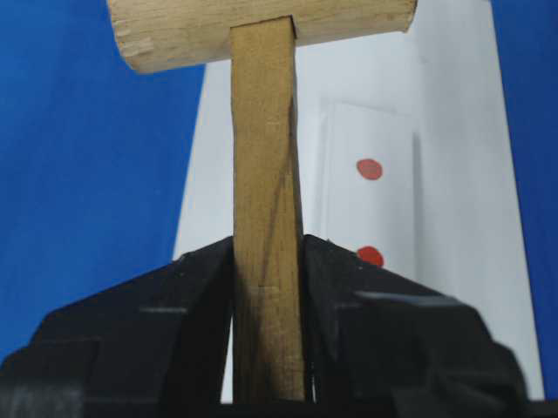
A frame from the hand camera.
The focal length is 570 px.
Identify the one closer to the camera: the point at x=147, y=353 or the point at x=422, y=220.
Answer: The point at x=147, y=353 is closer to the camera.
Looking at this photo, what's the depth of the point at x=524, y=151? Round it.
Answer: The depth is 41 centimetres.
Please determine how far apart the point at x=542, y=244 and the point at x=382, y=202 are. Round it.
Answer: Roughly 12 centimetres in a straight line.
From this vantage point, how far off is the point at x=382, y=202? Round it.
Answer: Somewhere near 35 centimetres.
